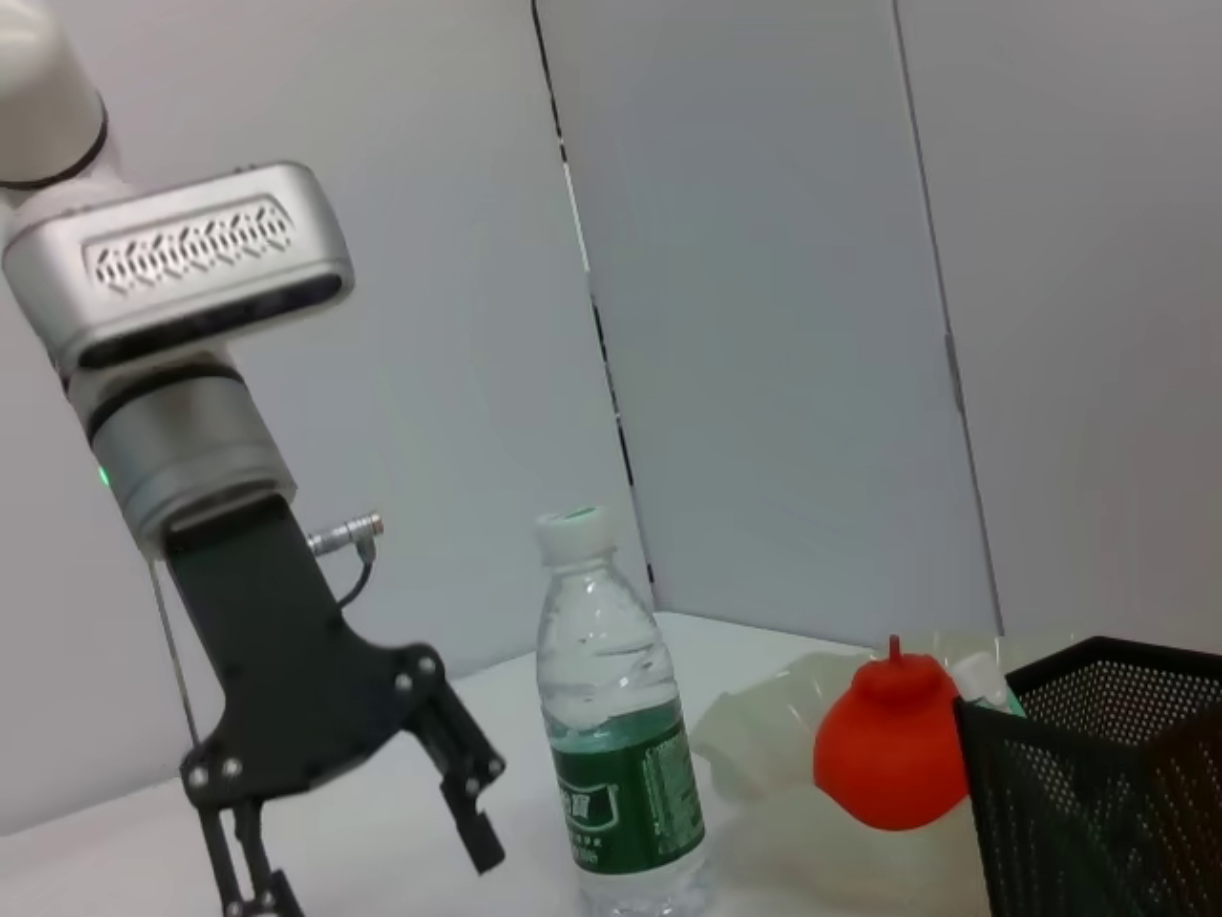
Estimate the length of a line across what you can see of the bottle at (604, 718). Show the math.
Actual size ≈ 5.9 cm
Edges: (546, 730), (681, 704)
Size in pixels = sqrt((681 - 546)^2 + (730 - 704)^2) = 137 px
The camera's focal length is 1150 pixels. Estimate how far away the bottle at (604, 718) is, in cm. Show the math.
Depth = focal length * actual size / size in pixels = 1150 * 5.9 / 137 = 49.5 cm
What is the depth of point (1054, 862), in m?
0.36
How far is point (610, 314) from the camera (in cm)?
100.6
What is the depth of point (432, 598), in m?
0.96
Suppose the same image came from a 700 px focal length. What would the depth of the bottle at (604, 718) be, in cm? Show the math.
Depth = focal length * actual size / size in pixels = 700 * 5.9 / 137 = 30.1 cm
